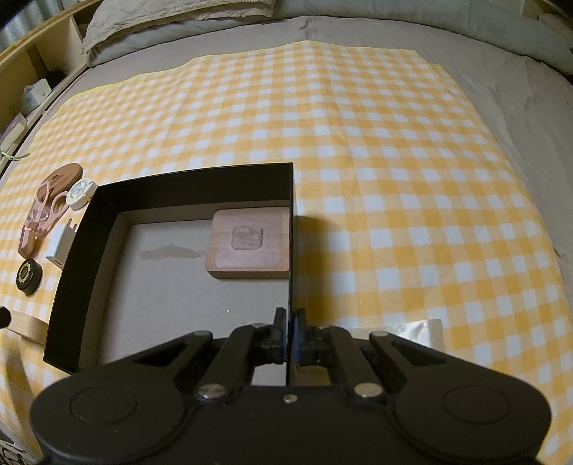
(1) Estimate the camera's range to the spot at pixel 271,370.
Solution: around 17 cm
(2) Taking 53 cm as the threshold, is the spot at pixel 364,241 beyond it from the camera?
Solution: no
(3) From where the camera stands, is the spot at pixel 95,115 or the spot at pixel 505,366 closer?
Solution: the spot at pixel 505,366
